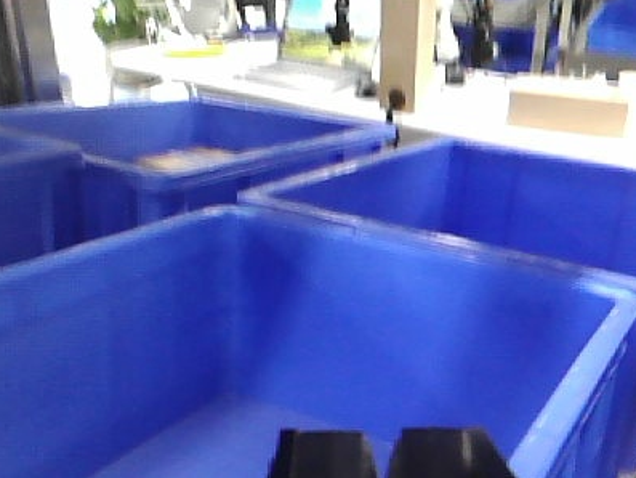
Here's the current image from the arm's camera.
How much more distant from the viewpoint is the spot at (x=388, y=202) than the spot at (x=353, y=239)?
~26.4 cm.
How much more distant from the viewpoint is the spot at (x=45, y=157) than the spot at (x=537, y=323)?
~15.8 cm.
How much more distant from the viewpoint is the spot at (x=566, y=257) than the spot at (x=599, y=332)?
~47.3 cm.
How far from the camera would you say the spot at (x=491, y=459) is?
~10.3 cm.
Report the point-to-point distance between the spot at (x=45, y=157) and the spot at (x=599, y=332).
~45.2 cm.
